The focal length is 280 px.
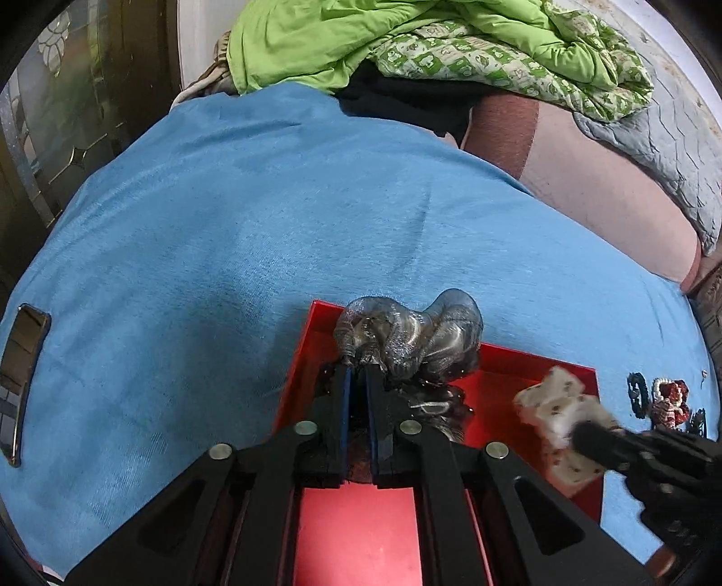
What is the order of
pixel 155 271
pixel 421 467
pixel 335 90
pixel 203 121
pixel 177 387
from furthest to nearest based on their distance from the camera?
pixel 335 90 → pixel 203 121 → pixel 155 271 → pixel 177 387 → pixel 421 467

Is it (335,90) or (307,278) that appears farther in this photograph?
(335,90)

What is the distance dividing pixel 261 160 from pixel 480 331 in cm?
28.7

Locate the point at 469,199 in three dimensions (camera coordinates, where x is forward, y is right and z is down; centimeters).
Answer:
(31.0, 13.7, -12.7)

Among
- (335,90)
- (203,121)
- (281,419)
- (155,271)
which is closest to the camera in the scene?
(281,419)

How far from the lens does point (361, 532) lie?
11.6 centimetres

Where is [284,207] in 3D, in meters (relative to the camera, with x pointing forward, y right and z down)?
(0.240, -0.070, -0.087)

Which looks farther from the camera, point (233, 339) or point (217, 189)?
point (217, 189)

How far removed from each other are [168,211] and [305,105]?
0.264m

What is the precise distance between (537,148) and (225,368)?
20.63 inches

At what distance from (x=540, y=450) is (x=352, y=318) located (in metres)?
0.174

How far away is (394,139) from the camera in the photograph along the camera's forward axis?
1.135 feet

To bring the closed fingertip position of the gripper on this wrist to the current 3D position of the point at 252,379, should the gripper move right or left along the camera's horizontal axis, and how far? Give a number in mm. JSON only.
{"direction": "left", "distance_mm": 65}

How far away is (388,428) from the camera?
0.079 m

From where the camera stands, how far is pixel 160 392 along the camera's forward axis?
138mm

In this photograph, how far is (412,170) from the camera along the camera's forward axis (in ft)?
1.037

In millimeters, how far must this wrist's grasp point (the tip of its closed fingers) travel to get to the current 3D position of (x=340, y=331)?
22

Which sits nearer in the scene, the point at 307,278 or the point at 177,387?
the point at 177,387

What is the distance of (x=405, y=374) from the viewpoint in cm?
12.1

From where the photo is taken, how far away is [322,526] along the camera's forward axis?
0.115 m

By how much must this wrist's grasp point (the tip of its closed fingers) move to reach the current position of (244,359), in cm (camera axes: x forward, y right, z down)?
(3.1, -7.2, 0.2)

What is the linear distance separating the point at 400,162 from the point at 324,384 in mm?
300

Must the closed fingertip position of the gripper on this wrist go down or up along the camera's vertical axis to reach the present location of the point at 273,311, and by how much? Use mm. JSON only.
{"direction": "up", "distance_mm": 28}

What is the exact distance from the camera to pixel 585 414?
0.102 meters

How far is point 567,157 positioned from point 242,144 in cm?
51.3

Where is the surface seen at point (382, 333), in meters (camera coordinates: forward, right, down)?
(0.127, 0.011, 0.015)

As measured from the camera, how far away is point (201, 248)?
199 mm
